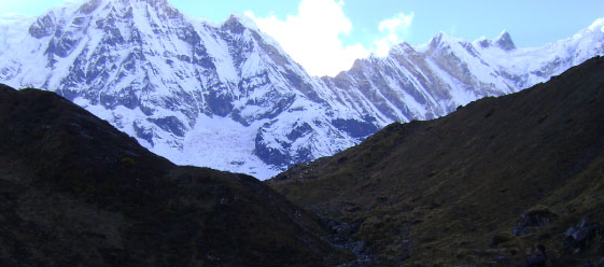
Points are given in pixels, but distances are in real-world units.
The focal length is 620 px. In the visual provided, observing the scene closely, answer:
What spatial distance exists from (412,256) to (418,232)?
8748 mm

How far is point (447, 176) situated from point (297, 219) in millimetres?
18699

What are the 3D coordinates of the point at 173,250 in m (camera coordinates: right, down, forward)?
(-8.03, 7.32, 38.61)

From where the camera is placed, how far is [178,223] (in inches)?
1656

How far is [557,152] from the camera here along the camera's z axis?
170 ft

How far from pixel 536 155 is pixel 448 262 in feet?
82.1

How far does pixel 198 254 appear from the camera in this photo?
3833 centimetres

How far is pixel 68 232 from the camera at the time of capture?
121 feet

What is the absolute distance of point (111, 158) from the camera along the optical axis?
47.8 meters

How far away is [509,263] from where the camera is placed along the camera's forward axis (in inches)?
1075

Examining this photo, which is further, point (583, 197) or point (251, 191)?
point (251, 191)

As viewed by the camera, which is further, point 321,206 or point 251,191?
point 321,206

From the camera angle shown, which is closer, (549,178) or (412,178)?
(549,178)

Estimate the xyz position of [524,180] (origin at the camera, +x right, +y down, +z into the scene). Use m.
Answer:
(17.65, 3.73, 50.23)

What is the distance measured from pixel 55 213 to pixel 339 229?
2386 cm

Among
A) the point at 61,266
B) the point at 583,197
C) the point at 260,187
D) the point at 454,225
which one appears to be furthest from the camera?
the point at 260,187

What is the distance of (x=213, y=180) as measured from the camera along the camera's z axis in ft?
161

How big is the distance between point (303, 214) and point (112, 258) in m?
21.8

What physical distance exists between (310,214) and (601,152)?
2391 centimetres

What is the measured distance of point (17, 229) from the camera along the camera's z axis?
3450 cm

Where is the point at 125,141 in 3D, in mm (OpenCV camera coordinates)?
(-15436, 705, 53915)

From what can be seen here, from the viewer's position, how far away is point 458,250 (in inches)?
1438

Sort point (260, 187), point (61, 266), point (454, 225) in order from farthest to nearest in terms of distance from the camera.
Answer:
point (260, 187) > point (454, 225) > point (61, 266)
